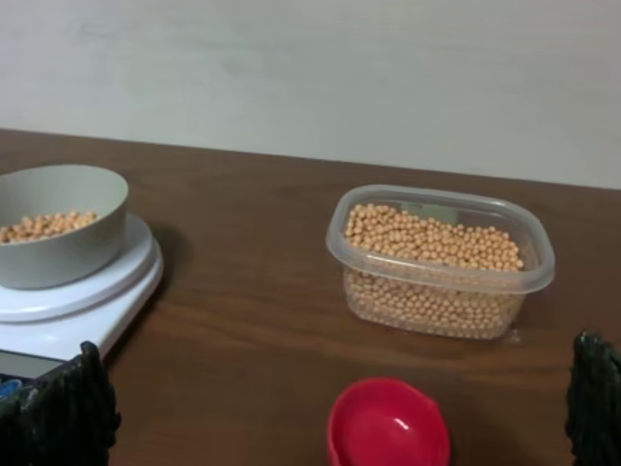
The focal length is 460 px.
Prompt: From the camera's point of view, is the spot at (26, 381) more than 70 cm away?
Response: No

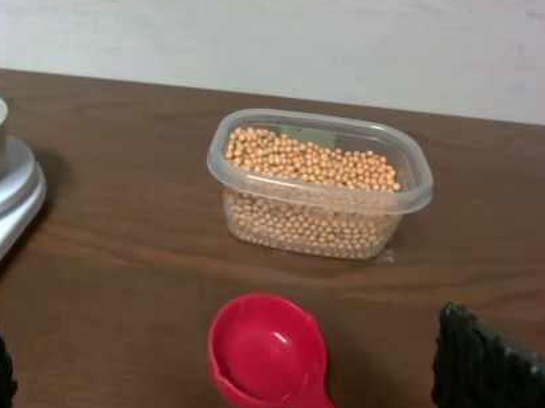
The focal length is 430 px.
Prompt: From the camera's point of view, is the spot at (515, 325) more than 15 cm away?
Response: Yes

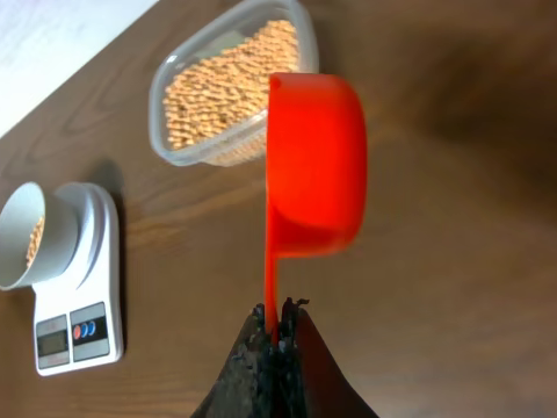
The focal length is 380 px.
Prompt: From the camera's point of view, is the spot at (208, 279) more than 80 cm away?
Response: No

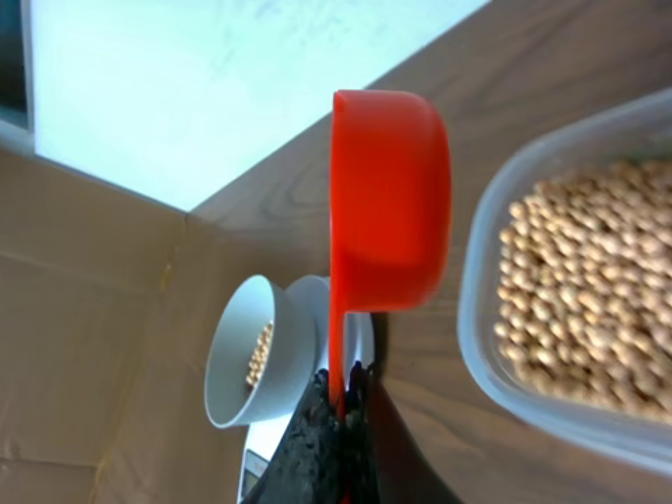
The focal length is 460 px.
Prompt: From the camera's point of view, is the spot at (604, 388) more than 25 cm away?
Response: No

